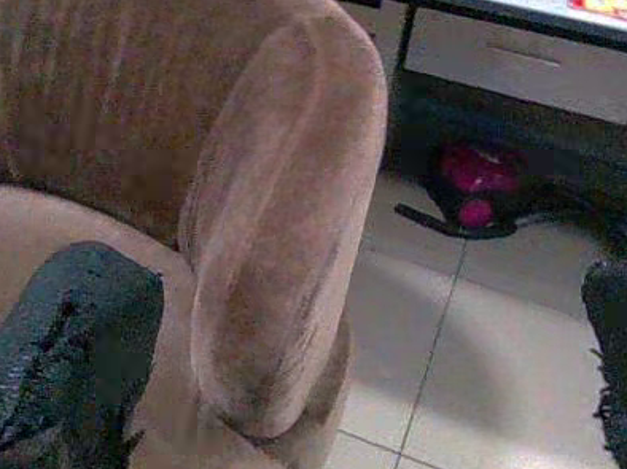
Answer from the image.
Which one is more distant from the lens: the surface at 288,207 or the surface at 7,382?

the surface at 288,207

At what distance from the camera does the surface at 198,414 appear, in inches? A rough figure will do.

~25 inches

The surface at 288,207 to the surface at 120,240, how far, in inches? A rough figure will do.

~15 inches

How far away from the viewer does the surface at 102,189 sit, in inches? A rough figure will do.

~35 inches

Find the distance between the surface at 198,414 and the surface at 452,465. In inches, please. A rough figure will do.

~24 inches

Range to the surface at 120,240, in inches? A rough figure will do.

~34 inches

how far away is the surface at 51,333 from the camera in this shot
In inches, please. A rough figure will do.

~3 inches

